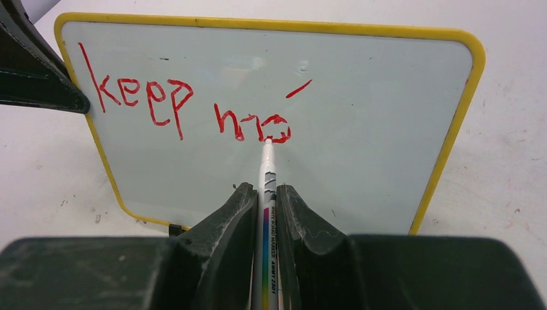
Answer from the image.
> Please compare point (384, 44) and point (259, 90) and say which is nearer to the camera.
point (384, 44)
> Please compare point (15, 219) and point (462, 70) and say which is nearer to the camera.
point (462, 70)
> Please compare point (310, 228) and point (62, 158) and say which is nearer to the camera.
point (310, 228)
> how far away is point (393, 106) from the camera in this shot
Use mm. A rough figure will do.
184
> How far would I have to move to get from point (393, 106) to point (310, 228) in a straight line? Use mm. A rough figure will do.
134
